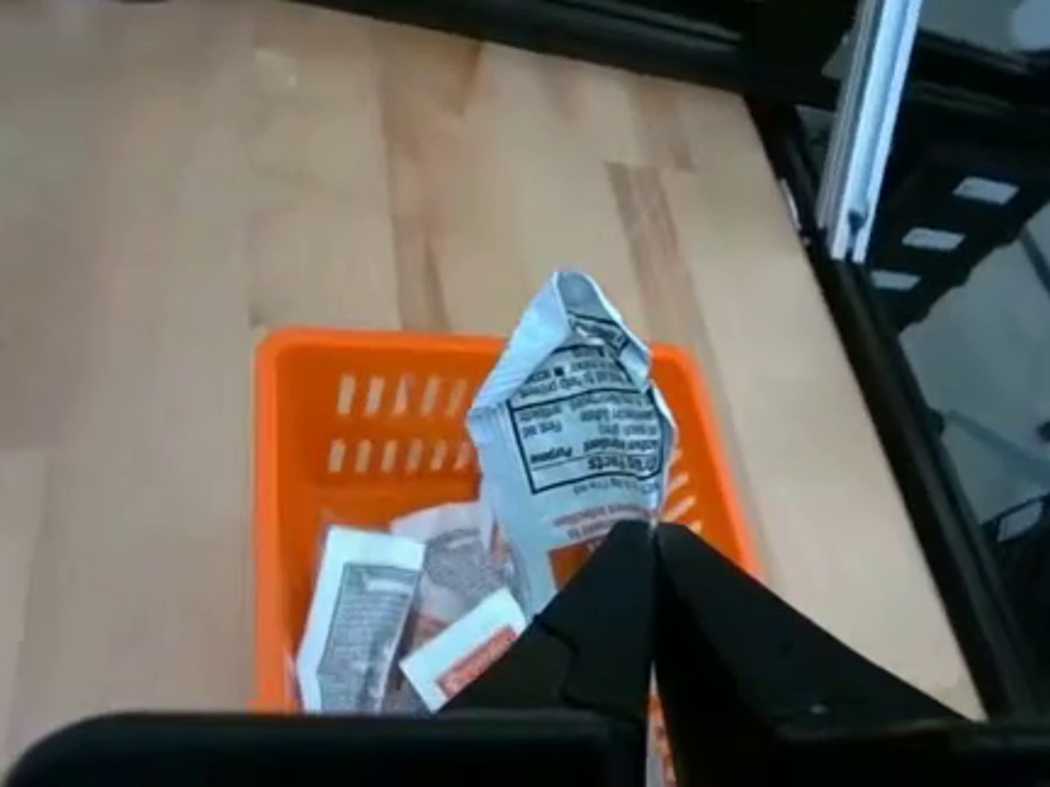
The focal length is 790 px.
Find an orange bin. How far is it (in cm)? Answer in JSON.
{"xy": [365, 457], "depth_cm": 21.2}
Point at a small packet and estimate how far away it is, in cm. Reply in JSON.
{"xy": [458, 657], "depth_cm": 18.9}
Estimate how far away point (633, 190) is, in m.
0.335
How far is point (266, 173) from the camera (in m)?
0.270
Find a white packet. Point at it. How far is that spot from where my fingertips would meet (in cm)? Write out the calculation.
Where the fingertips would meet: at (648, 564), depth ≈ 11.0 cm
White packet: at (370, 562), depth ≈ 17.5 cm
Forward = object depth - fingertip depth = 17.5 - 11.0 = 6.5 cm
Right of the fingertips ≈ -5.6 cm
Down from the fingertips ≈ 1.1 cm
Distance = √(forward² + right² + down²) = √(6.5² + (-5.6)² + 1.1²) = 8.6 cm
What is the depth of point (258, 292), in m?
0.246
